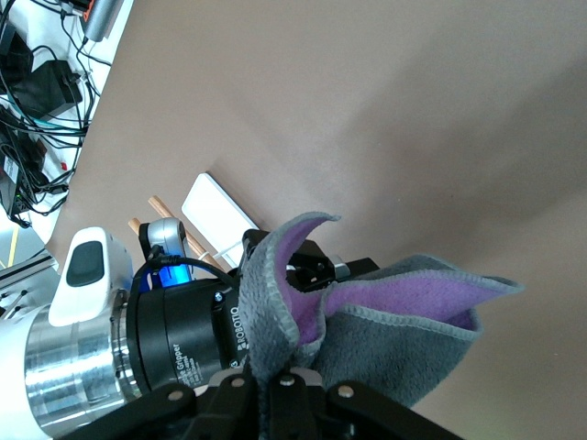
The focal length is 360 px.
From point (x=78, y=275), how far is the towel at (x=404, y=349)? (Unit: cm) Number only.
19.8
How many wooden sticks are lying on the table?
There are two wooden sticks on the table.
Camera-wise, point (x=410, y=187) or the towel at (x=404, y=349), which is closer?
towel at (x=404, y=349)
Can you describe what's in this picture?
A robot gripper holds a folded grey and purple cloth above a brown tabletop, with a white rectangular object and wooden sticks on the table and a tangle of black cables off to one side.
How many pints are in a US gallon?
There are eight pints in a US gallon.
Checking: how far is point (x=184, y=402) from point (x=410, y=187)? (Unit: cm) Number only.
38.4
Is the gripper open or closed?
Closed, pinching the fabric
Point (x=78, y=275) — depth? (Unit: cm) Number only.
22.1
